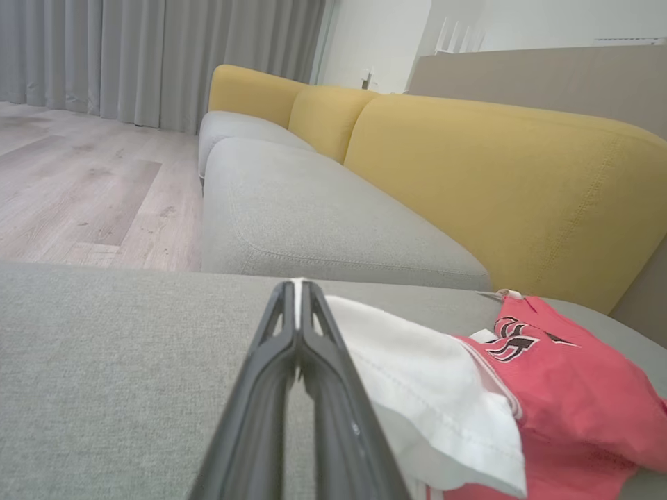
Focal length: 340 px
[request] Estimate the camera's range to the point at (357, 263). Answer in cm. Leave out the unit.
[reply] 59.0
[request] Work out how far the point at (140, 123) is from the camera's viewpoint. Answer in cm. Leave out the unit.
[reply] 301.2
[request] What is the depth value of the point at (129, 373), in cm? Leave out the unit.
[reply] 19.5
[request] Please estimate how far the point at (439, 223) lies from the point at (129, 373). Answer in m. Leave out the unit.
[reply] 0.892
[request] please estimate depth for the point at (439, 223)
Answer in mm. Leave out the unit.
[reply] 970
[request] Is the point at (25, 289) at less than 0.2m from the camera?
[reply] nope
